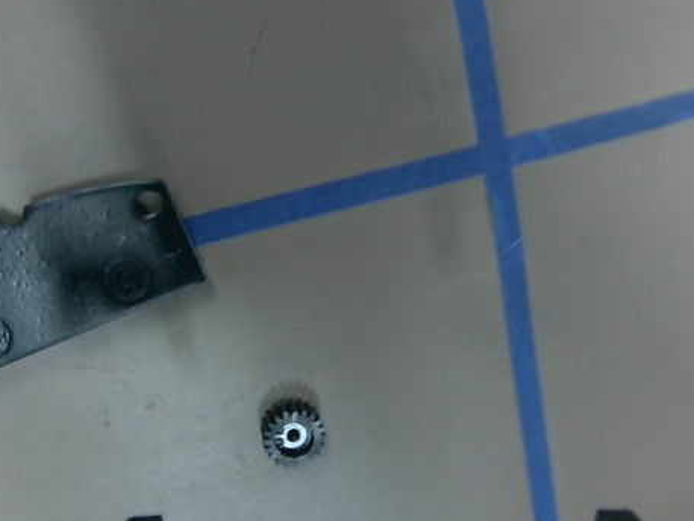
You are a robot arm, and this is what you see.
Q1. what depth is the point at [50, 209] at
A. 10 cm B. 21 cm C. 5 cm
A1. B

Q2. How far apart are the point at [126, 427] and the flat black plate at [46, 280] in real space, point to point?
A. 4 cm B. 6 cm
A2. B

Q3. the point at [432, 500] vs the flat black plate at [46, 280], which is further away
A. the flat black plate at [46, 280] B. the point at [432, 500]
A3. B

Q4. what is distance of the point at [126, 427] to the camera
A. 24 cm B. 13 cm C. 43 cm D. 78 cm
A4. A

